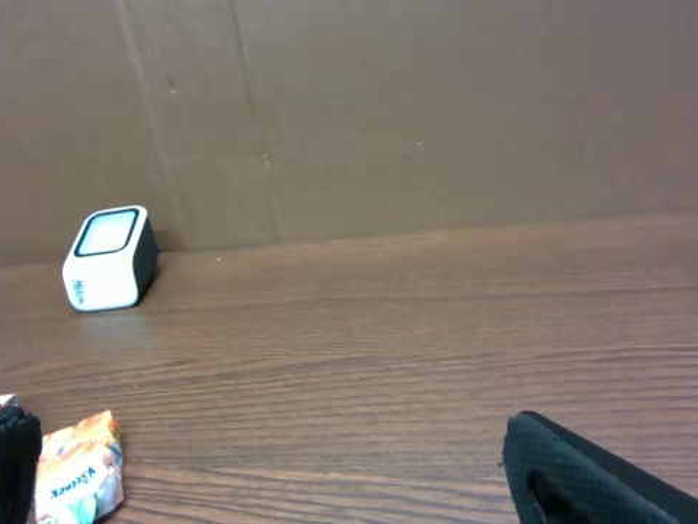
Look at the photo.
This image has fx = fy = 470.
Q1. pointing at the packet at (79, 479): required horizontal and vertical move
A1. 129 millimetres left / 179 millimetres down

